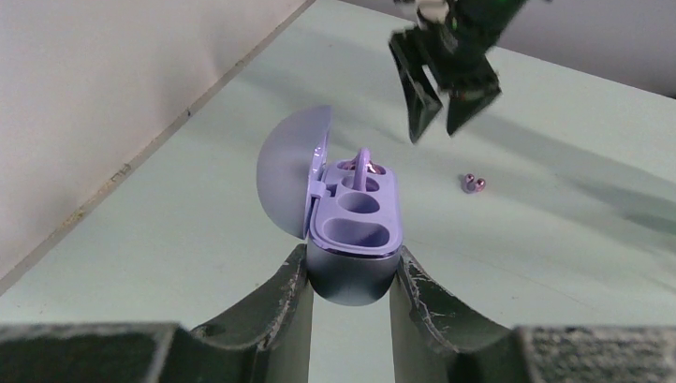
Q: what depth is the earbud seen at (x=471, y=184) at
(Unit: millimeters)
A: 533 millimeters
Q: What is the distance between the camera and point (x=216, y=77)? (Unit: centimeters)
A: 68.5 centimeters
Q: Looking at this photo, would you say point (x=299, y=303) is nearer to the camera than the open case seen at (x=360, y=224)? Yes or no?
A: yes
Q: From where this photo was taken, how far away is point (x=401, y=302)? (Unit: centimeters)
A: 9.3 centimeters
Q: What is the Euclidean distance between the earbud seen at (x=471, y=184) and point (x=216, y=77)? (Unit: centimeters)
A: 44.6 centimeters
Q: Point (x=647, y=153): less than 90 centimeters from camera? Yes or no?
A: yes
